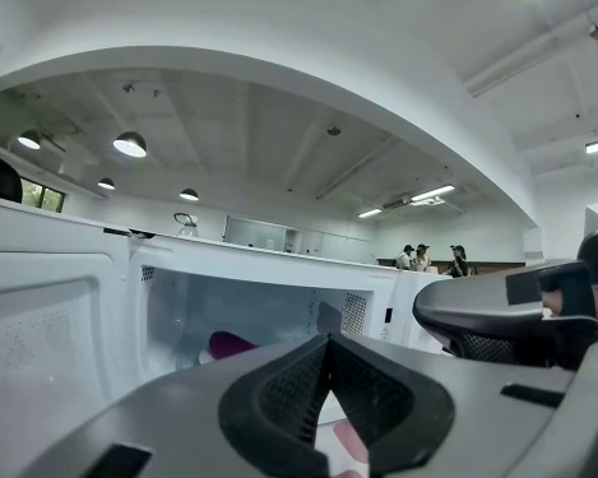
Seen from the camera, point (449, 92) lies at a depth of 1.40 metres.
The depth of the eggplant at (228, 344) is 0.29 metres.
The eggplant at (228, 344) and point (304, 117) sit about 2.98 metres from each other.
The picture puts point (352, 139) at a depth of 2.75 metres.
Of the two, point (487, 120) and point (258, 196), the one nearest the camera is point (487, 120).
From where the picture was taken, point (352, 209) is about 5.34 metres away.
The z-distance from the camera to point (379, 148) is 2.76 metres.
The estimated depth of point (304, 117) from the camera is 2.54 metres.
